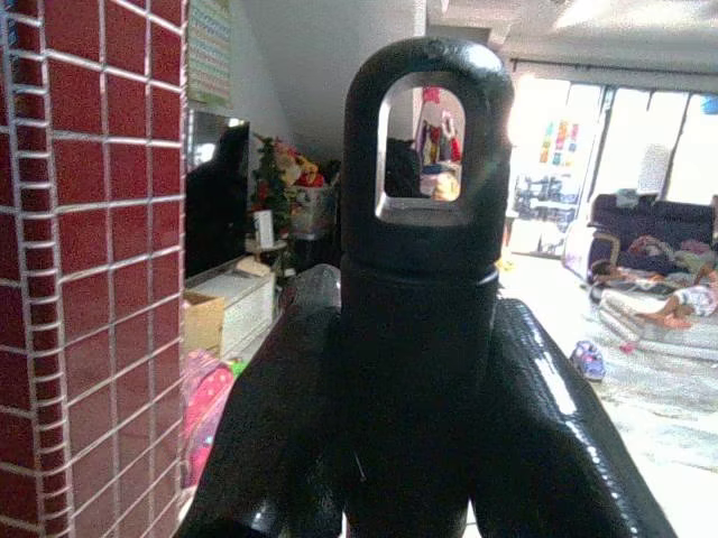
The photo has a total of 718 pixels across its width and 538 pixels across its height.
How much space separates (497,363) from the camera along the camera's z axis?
0.219 feet

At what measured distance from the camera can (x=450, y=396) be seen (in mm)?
63

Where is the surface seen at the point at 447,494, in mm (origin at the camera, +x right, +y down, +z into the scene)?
(14, 36, 70)

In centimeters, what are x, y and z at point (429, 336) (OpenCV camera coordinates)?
(0.9, 1.0, 6.0)

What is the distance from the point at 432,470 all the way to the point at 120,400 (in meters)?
0.41

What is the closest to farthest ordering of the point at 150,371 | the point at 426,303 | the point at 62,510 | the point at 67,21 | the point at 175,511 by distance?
the point at 426,303, the point at 67,21, the point at 62,510, the point at 150,371, the point at 175,511

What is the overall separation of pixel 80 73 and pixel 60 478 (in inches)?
11.84

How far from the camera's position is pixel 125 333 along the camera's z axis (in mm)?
398

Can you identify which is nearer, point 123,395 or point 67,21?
point 67,21

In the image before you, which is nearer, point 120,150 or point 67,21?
point 67,21

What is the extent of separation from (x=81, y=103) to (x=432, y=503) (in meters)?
0.35

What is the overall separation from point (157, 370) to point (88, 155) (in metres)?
0.23

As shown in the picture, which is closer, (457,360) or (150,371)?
(457,360)

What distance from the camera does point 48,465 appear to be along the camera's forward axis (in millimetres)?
343

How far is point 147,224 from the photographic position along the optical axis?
0.41 metres

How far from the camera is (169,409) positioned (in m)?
0.49

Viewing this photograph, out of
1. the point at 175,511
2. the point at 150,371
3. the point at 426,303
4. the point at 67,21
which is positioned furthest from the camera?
the point at 175,511

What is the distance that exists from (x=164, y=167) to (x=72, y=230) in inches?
4.51

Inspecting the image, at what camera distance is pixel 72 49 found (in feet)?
0.98

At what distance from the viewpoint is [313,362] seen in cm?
6.4

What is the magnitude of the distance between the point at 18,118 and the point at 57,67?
0.04 m

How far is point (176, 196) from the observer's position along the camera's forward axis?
1.454ft

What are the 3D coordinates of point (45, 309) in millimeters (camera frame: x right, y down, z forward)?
(-219, 33, 317)
